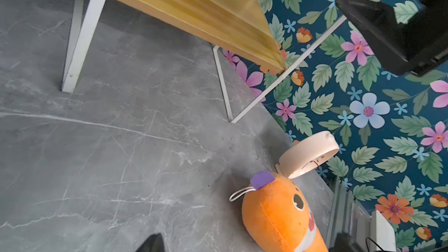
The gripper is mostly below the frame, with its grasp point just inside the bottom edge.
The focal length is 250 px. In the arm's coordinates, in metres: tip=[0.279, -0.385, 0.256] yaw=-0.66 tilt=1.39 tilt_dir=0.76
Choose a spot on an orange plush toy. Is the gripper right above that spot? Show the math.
Orange plush toy: pixel (279, 221)
Where the gripper would land: below the picture
Offset right in the picture ≈ 0.174 m
Offset up in the picture ≈ 0.121 m
Picture right, in the arm's axes = (cos(yaw), sin(yaw)) = (cos(-0.66), sin(-0.66)) = (0.790, -0.613)
Picture up, in the arm's axes = (-sin(yaw), cos(yaw)) = (0.613, 0.790)
Move = offset right · picture right + offset up · picture up = 0.174 · (0.790, -0.613) + 0.121 · (0.613, 0.790) = (0.212, -0.011) m
Target = tip + move = (0.279, -0.385) + (0.212, -0.011) = (0.491, -0.396) m
Distance to move = √(0.212² + (-0.011)²) = 0.212 m
Lined up (within 0.02 m)? 0.212 ≥ 0.02, so no
